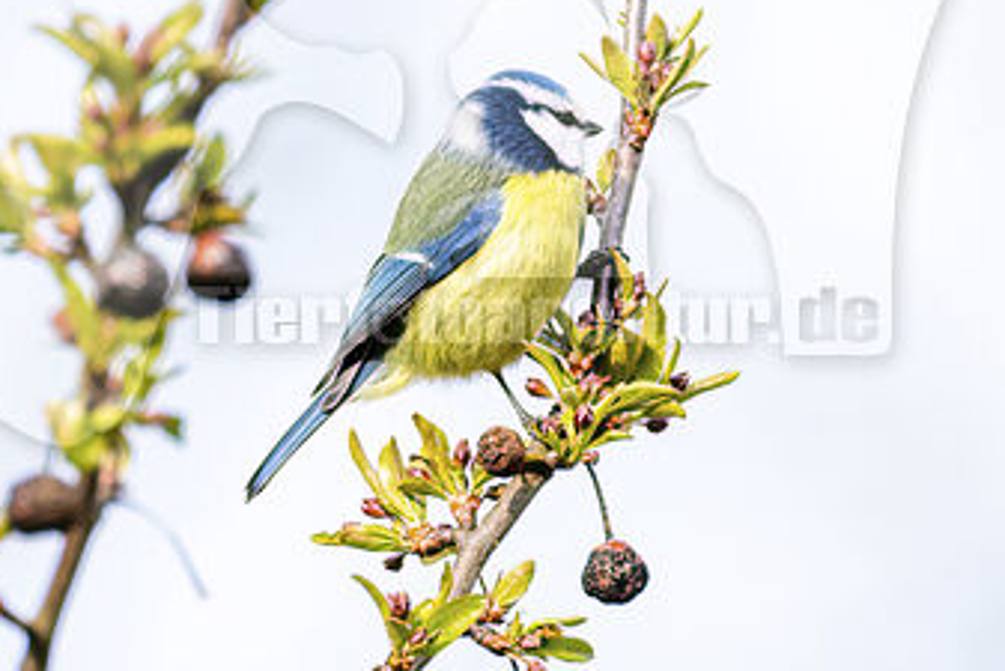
Taking its longest dimension, the blue tit measures about 10.3 cm.
